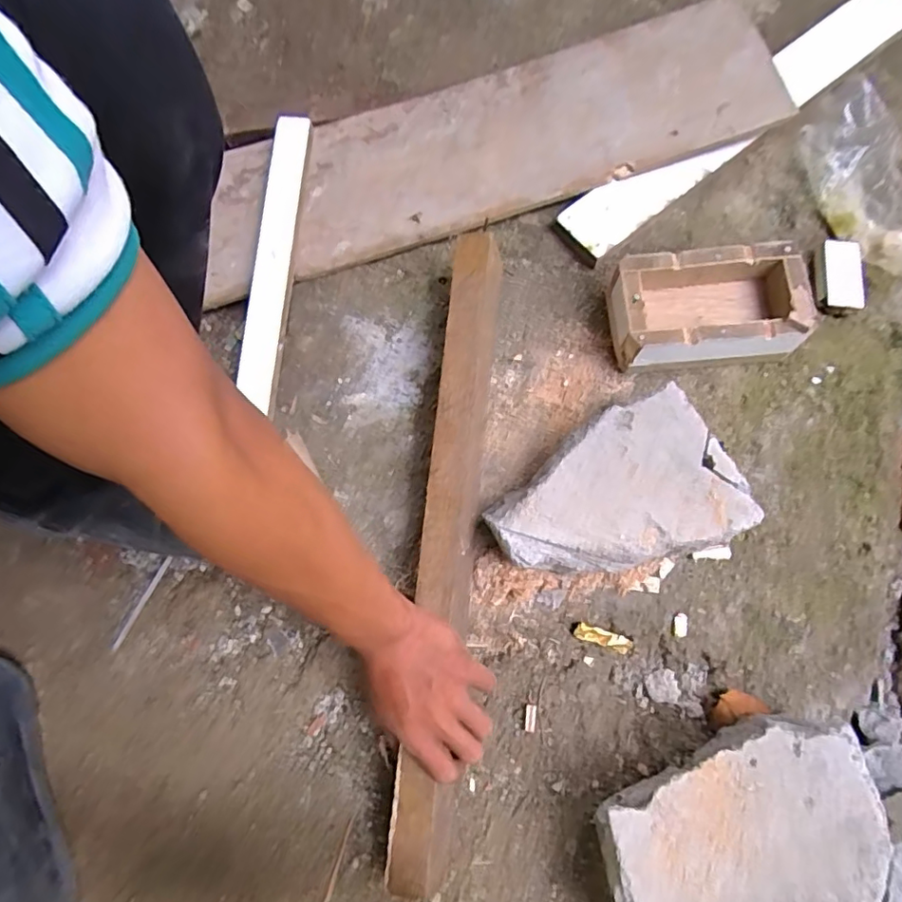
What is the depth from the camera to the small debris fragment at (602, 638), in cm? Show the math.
Edges: (572, 629), (632, 648)
Physical size across the line of sight ≈ 5.9 cm
Size in the image = √((632 - 572)² + (648 - 629)²) = 63 px
Focal length ≈ 550 px
Distance from the camera = focal length · physical size / size in the image = 550 · 5.9 / 63 = 51.5 cm
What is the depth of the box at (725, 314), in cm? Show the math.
Edges: (608, 315), (814, 296)
Physical size across the line of sight ≈ 20.3 cm
Size in the image = √((814 - 608)² + (315 - 296)²) = 207 px
Distance from the camera = focal length · physical size / size in the image = 550 · 20.3 / 207 = 53.9 cm
